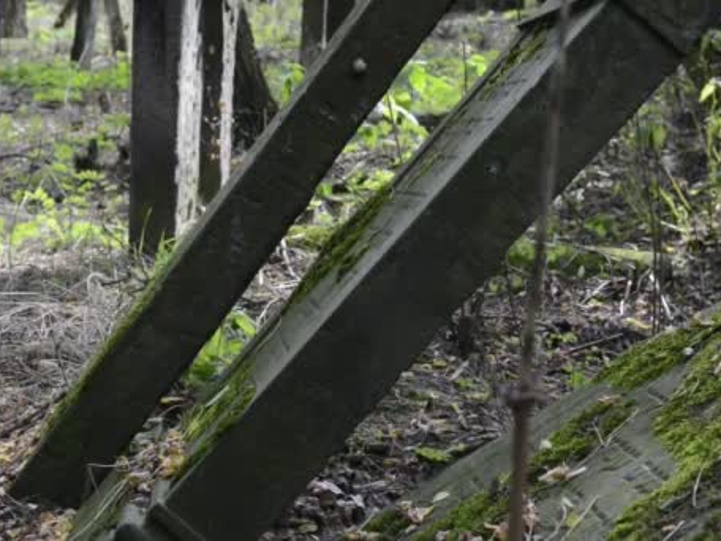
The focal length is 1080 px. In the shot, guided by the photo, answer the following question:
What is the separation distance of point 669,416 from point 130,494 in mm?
1303

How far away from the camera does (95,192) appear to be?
8.87m

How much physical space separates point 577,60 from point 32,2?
2656 centimetres

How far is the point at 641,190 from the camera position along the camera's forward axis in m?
5.91

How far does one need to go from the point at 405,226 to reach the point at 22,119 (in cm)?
1078

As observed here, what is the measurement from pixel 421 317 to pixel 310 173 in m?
0.62

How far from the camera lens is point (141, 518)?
7.54ft

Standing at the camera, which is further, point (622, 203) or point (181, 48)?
point (622, 203)

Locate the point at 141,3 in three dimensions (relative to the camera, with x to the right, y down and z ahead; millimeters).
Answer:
(-1044, -1270, 5142)

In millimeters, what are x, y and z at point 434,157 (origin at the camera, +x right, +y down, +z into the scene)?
(175, -270, 2591)

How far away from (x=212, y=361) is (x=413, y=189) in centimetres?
154

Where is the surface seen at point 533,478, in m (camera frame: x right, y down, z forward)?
(0.40, 0.48, 2.53)

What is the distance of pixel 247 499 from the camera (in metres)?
2.24

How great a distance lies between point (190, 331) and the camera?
2.87 m

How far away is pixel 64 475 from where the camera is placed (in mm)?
3104

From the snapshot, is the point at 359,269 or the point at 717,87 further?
the point at 717,87

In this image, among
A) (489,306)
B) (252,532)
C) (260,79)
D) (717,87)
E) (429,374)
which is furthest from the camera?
(260,79)

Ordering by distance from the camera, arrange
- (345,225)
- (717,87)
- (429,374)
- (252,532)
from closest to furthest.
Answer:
(252,532)
(345,225)
(429,374)
(717,87)

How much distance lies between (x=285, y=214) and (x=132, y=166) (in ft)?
9.26

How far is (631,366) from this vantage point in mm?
2895

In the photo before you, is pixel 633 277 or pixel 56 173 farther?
pixel 56 173

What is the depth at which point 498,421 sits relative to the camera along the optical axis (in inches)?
140

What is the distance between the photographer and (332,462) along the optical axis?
11.1 ft
